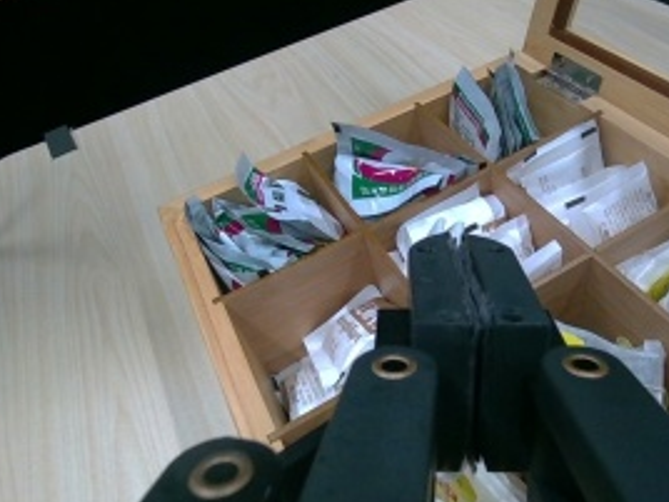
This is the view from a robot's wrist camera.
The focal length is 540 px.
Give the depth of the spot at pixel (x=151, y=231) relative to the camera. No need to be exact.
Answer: 40 cm
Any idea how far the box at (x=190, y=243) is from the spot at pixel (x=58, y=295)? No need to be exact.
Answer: 16 cm
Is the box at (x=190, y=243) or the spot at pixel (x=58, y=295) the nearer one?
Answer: the box at (x=190, y=243)
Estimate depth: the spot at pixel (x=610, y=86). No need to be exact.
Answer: 27 cm
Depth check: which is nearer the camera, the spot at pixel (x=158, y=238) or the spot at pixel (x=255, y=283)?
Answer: the spot at pixel (x=255, y=283)
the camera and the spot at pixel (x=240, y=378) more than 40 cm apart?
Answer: nope
